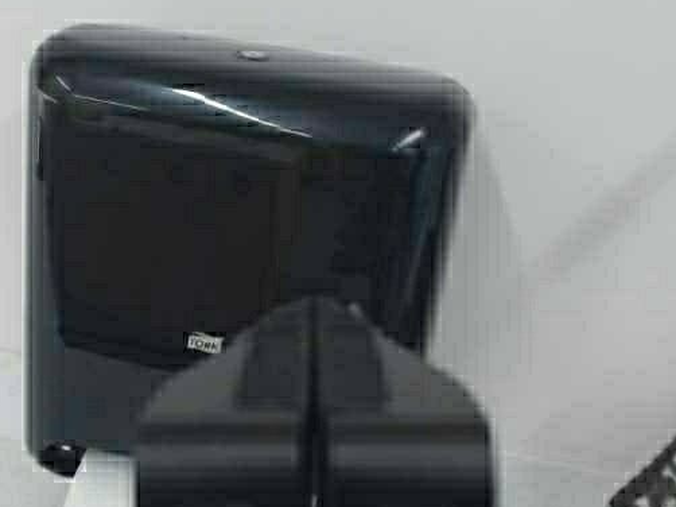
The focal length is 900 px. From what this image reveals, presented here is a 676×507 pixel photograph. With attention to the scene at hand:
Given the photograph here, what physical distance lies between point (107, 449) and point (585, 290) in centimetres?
40.2

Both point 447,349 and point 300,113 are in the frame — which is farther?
point 447,349

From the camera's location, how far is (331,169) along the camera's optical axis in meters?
0.569

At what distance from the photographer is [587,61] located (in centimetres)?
68.3

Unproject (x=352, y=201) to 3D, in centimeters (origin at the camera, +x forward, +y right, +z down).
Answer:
(57.2, 0.9, -3.3)

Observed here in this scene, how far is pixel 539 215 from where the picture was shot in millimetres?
726

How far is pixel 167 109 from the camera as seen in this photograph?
0.578m

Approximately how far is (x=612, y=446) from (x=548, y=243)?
0.654 ft

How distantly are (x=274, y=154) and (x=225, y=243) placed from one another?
0.068 m

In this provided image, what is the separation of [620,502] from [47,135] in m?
0.482

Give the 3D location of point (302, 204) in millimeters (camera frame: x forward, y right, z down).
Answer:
(575, -23, -32)

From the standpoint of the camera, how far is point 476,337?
0.763 m

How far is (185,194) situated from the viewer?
584 mm

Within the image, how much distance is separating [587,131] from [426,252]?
194 mm

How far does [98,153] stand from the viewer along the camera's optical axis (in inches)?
23.19

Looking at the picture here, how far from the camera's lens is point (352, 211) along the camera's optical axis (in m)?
0.575

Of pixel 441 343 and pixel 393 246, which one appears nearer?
pixel 393 246

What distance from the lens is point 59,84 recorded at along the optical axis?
59.1 centimetres

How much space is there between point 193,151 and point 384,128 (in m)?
0.123

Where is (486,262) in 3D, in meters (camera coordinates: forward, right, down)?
(0.742, 0.123, 0.007)
